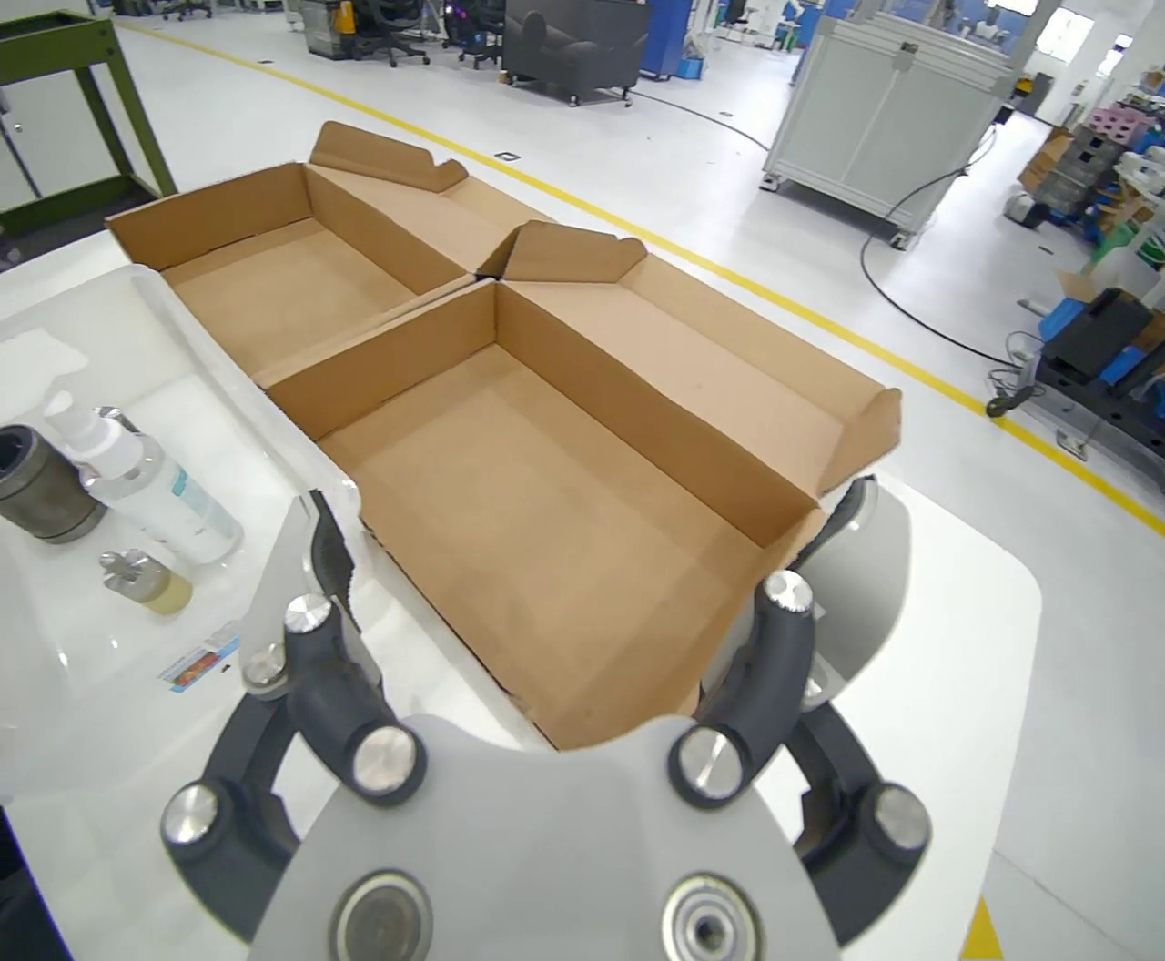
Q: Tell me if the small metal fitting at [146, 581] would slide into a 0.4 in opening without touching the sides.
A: nope
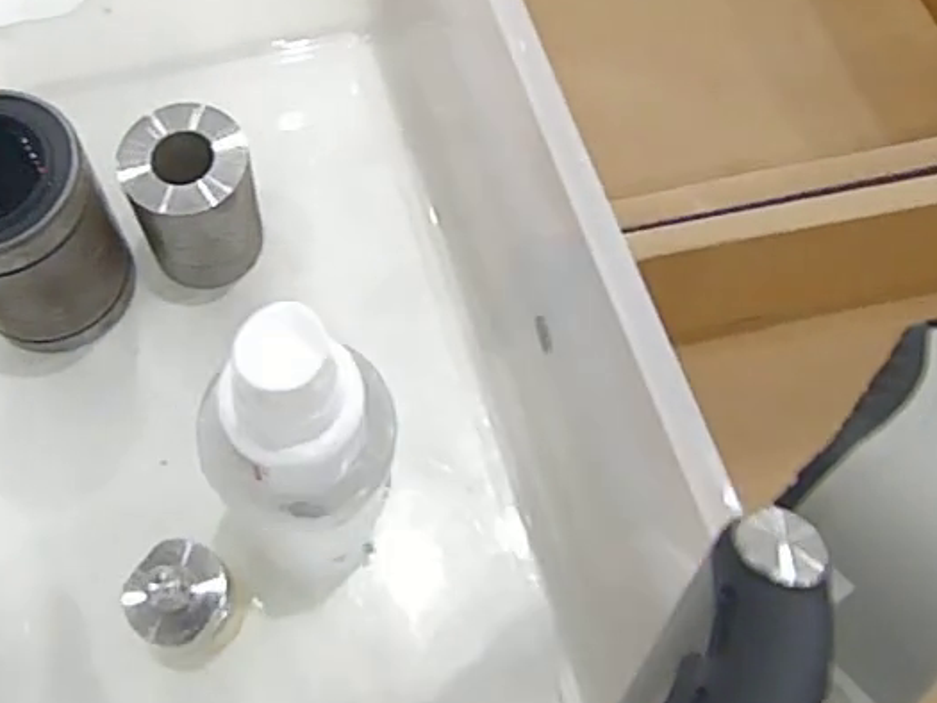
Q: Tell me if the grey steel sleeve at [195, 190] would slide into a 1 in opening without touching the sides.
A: nope
